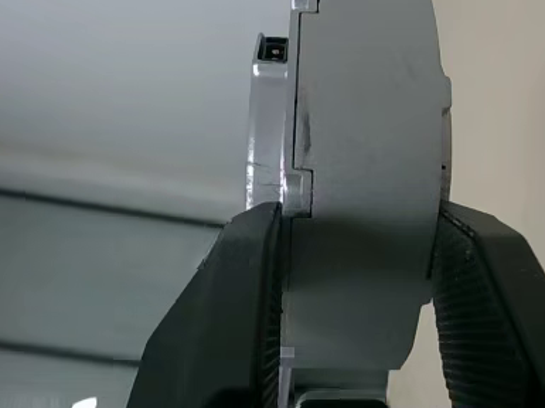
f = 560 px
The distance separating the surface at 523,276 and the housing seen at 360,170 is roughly one inch.
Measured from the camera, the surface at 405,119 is four inches away.
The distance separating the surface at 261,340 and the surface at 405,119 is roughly two inches.
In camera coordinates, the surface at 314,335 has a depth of four inches.
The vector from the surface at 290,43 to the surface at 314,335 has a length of two inches.
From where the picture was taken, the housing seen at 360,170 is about three inches away.
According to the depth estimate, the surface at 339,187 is three inches from the camera.
